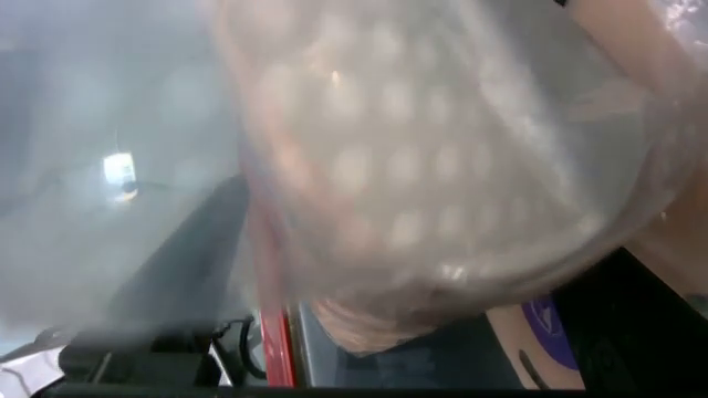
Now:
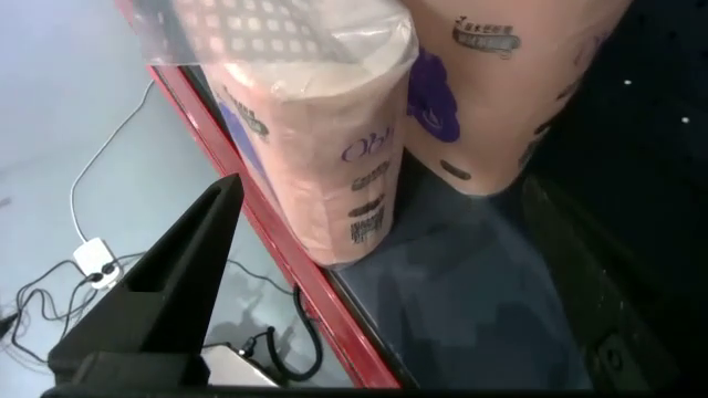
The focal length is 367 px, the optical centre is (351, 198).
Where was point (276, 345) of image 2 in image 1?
[249, 333]
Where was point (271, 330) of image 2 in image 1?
[249, 320]
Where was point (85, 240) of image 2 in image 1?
[118, 151]
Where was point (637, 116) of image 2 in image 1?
out of view
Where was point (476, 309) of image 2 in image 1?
out of view
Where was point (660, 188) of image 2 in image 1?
out of view
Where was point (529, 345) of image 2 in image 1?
out of view
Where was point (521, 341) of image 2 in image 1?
out of view
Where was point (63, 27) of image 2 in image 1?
out of view
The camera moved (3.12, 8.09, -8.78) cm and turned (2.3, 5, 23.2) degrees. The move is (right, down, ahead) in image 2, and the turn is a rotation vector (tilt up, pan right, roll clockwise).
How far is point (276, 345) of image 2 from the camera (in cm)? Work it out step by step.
Match in image 1: (249, 333)
Lens distortion: small
Without the rotation = (249, 333) rotated by (-2.3, -5, -23.2) degrees = (280, 390)
Parallax in y = 390 - 345 = 45 px
Pixels from centre = 390 - 198 = 192 px
Depth = (focal length * move down - pixels from centre * move ahead) / parallax = (367 * 8.09 - 192 * (-8.78)) / 45 = (2969.03 - (-1685.76)) / 45 = 4654.79 / 45 = 103.4 cm
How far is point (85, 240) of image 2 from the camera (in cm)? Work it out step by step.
Match in image 1: (118, 151)
Lens distortion: small
Without the rotation = (118, 151) rotated by (-2.3, -5, -23.2) degrees = (74, 271)
Parallax in y = 271 - 240 = 31 px
Pixels from centre = 271 - 198 = 73 px
Depth = (focal length * move down - pixels from centre * move ahead) / parallax = (367 * 8.09 - 73 * (-8.78)) / 31 = (2969.03 - (-640.94)) / 31 = 3609.97 / 31 = 116.5 cm
